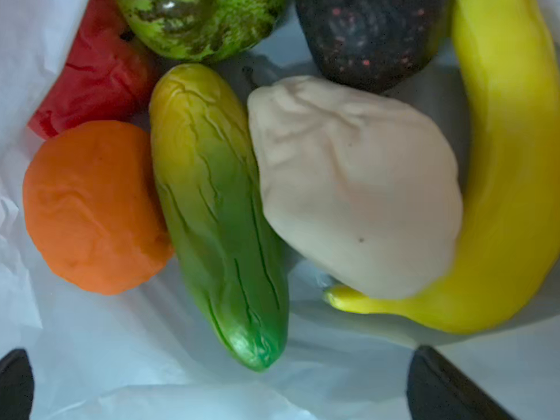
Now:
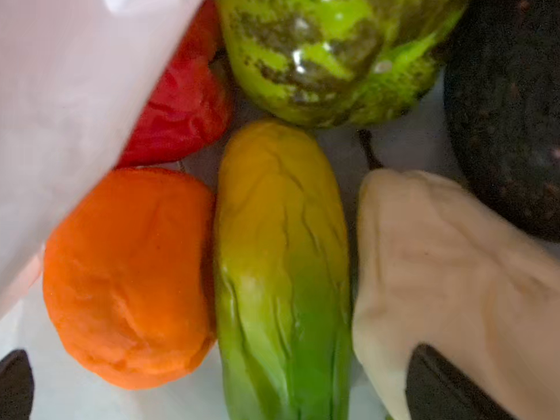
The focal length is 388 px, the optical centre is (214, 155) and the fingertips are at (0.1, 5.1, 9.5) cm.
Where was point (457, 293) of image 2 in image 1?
[312, 150]
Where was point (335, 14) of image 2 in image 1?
out of view
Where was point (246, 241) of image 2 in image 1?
[169, 148]
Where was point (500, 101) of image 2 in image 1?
out of view
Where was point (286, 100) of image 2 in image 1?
[163, 32]
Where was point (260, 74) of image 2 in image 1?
[139, 19]
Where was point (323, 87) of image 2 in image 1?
[179, 12]
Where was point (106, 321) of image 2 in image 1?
[71, 222]
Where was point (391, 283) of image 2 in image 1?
[273, 163]
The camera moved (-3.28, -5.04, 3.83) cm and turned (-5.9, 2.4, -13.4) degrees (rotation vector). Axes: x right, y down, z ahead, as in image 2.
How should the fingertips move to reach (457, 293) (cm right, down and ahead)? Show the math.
Match in image 1: (312, 150)
Lens distortion: small
With the camera's turn undone = (312, 150) rotated by (5.9, -2.4, 13.4) degrees = (298, 131)
Parallax in y = 131 - 293 = -162 px
Pixels from centre = 131 - 155 = -24 px
Depth = (focal length * move down - pixels from centre * move ahead) / parallax = (388 * (-5.04) - (-24) * 3.83) / (-162) = (-1955.52 - (-91.92)) / (-162) = -1863.6 / (-162) = 11.5 cm
Right of the camera: about 7.2 cm
Down from the camera: about 3.8 cm
Offset = (right, down, depth) - fingertips = (7.2, 3.8, 11.5) - (0.1, 5.1, 9.5) = (7.1, -1.3, 2.0) cm
Would the fingertips close on that exact spot? no
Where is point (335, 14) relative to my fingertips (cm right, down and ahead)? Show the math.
Match in image 1: out of view, so can't triangulate
Depth: about 9.5 cm
Right of the camera: about 3.0 cm
Down from the camera: about -3.2 cm
Offset = (right, down, depth) - fingertips = (3.0, -3.2, 9.5) - (0.1, 5.1, 9.5) = (2.9, -8.3, 0.0) cm
Would the fingertips close on that exact spot? no
